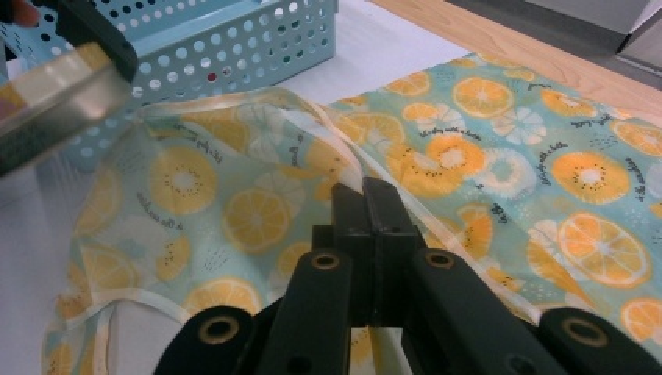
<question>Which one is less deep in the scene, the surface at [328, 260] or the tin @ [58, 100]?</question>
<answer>The surface at [328, 260]</answer>
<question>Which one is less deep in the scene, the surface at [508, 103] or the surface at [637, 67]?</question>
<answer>The surface at [508, 103]</answer>
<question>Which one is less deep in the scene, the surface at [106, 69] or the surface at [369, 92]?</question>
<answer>The surface at [106, 69]</answer>
